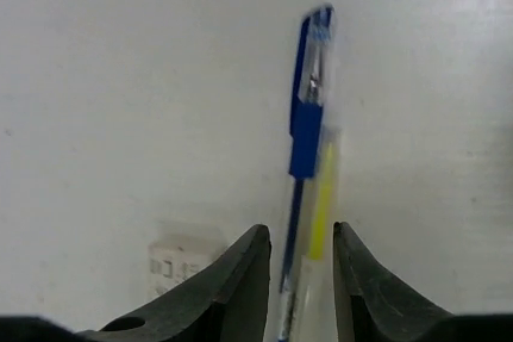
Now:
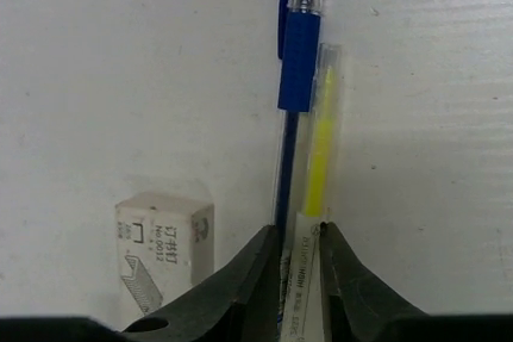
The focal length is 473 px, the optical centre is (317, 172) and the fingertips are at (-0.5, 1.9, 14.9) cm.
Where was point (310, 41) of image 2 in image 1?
[315, 123]
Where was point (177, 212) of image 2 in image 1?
[201, 253]
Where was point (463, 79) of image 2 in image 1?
[429, 156]
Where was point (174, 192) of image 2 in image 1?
[198, 236]
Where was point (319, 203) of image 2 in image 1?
[319, 248]
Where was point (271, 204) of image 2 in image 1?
[280, 248]
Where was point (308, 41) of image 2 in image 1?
[314, 123]
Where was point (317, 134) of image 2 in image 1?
[319, 194]
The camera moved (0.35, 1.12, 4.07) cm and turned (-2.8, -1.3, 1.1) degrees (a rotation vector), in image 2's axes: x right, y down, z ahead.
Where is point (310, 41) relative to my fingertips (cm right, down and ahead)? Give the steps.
Same point in image 1: (315, 123)
Lens distortion: small
Without the rotation = (315, 123) rotated by (2.8, 1.3, -1.1) degrees = (325, 99)
Disparity in y = 99 - 41 = 58 px
Pixels from centre = 99 - 172 = -73 px
Depth = (focal length * move down - pixels from centre * move ahead) / disparity = (473 * 1.12 - (-73) * 4.07) / 58 = (529.76 - (-297.11)) / 58 = 826.87 / 58 = 14.3 cm
Right of the camera = (x - centre x) * depth / focal length = (310 - 317) * 14.3 / 473 = -0.2 cm
Down from the camera = (y - centre y) * depth / focal length = (41 - 172) * 14.3 / 473 = -4.0 cm
Offset = (right, down, depth) - fingertips = (-0.2, -4.0, 14.3) - (-0.5, 1.9, 14.9) = (0.3, -5.9, -0.6) cm
If I closed now, would that point be between the fingertips? no
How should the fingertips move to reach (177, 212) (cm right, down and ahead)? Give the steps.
Same point in image 1: (201, 253)
Lens distortion: small
Without the rotation = (201, 253) rotated by (2.8, 1.3, -1.1) degrees = (214, 231)
Disparity in x = 214 - 177 = 37 px
Pixels from centre = 214 - 317 = -103 px
Depth = (focal length * move right - pixels from centre * move ahead) / disparity = (473 * 0.35 - (-103) * 4.07) / 37 = (165.55 - (-419.21)) / 37 = 584.76 / 37 = 15.8 cm
Right of the camera = (x - centre x) * depth / focal length = (177 - 317) * 15.8 / 473 = -4.7 cm
Down from the camera = (y - centre y) * depth / focal length = (212 - 172) * 15.8 / 473 = 1.3 cm
Offset = (right, down, depth) - fingertips = (-4.7, 1.3, 15.8) - (-0.5, 1.9, 14.9) = (-4.2, -0.6, 0.9) cm
If I closed now, would that point be between the fingertips? maybe
